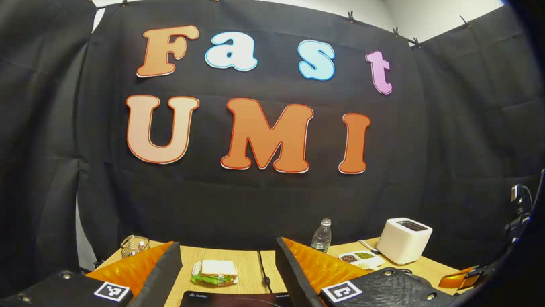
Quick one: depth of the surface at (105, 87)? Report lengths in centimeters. 71.5 cm
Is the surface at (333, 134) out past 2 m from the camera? no
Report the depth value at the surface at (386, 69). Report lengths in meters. 0.942 m
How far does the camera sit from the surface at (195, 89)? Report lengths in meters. 0.803 m
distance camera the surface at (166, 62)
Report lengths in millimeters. 769 mm
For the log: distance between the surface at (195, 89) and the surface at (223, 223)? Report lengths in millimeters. 660 mm
